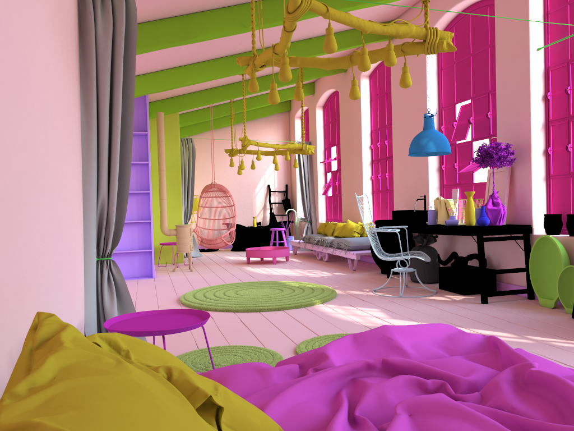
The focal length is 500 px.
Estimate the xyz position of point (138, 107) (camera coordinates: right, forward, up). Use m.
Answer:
(-2.42, 8.12, 1.86)

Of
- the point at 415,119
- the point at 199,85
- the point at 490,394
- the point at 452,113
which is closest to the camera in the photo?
the point at 490,394

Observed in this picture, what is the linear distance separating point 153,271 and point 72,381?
7356 mm

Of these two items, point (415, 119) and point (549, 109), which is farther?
point (415, 119)

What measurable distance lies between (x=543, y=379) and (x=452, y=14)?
21.0 feet

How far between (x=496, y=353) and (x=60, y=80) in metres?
2.53

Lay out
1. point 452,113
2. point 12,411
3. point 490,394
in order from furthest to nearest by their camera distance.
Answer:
point 452,113 → point 490,394 → point 12,411

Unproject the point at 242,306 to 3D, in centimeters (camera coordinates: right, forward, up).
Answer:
(-46, 524, -90)

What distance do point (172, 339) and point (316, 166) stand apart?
8.49m

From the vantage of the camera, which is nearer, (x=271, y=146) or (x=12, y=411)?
(x=12, y=411)

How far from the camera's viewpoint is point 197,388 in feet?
3.95

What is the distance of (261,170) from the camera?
46.1 feet

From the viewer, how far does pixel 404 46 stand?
4092 millimetres

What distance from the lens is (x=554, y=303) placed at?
4.91 metres

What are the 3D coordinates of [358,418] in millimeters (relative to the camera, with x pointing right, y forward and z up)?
(236, 1642, -650)

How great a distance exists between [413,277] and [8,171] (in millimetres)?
5949

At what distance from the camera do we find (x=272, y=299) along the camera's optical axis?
553 cm

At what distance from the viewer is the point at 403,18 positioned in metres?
7.95

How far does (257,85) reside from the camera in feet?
14.7

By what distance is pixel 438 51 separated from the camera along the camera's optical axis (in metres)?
3.96

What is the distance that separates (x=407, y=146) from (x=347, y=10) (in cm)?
272

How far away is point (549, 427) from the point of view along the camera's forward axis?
1.44 meters
